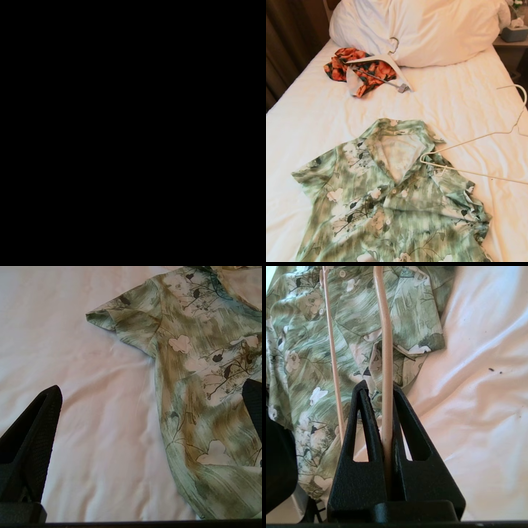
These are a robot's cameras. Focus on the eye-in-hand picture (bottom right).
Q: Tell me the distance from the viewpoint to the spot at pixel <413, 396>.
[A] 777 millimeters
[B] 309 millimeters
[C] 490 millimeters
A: [B] 309 millimeters
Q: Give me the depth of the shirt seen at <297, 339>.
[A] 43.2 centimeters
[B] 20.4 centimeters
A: [A] 43.2 centimeters
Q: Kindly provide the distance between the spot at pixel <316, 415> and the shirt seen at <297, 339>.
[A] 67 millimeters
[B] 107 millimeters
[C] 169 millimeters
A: [C] 169 millimeters
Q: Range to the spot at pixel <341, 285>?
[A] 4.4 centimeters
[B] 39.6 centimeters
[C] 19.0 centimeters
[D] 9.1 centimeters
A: [B] 39.6 centimeters
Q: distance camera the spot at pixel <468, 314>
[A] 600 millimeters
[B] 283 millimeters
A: [B] 283 millimeters
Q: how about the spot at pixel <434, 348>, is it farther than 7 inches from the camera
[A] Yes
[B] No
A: [A] Yes
